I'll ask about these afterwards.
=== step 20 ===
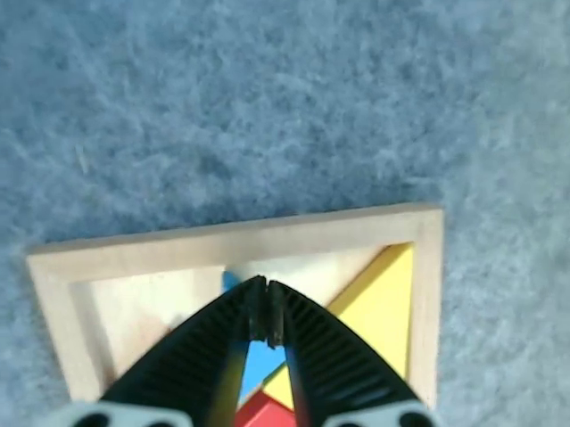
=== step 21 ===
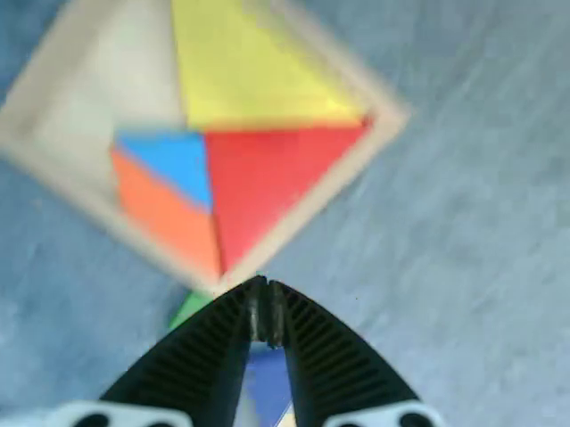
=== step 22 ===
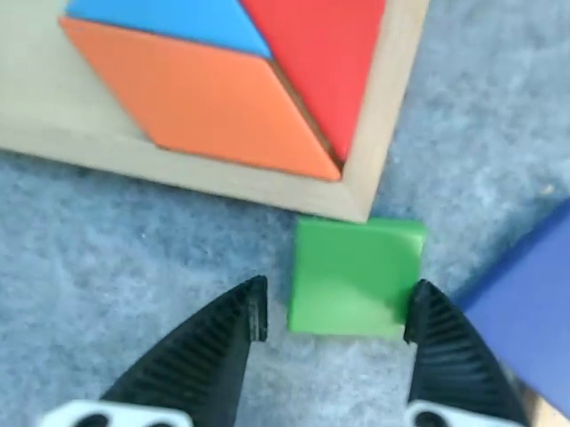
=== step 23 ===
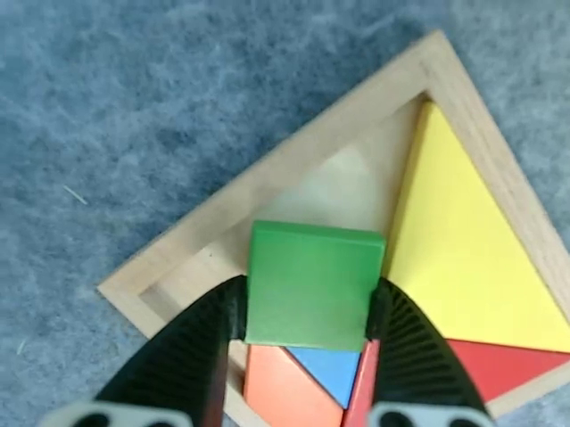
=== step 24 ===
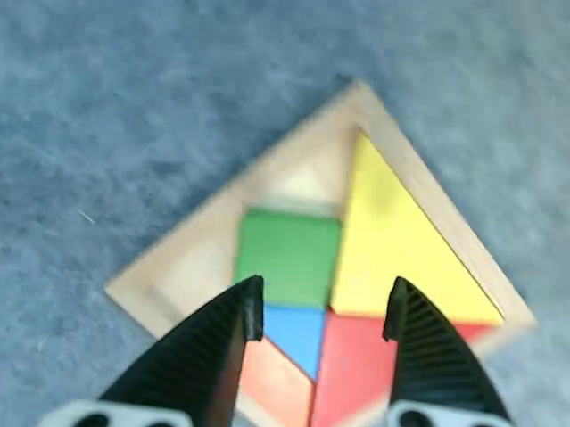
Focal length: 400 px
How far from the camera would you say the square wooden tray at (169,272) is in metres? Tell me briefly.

Looks like 0.157 m.

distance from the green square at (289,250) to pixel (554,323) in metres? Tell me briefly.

roughly 0.118 m

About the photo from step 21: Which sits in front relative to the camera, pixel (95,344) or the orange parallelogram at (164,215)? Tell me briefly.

The orange parallelogram at (164,215) is nearer the lens.

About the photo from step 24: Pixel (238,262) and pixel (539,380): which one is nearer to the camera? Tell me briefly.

pixel (238,262)

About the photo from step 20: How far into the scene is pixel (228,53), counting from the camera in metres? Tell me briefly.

The depth is 0.108 m.

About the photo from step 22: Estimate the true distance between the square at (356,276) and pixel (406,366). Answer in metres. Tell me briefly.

Just about 0.044 m.

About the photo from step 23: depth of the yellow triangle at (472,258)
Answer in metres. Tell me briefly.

The depth is 0.116 m.

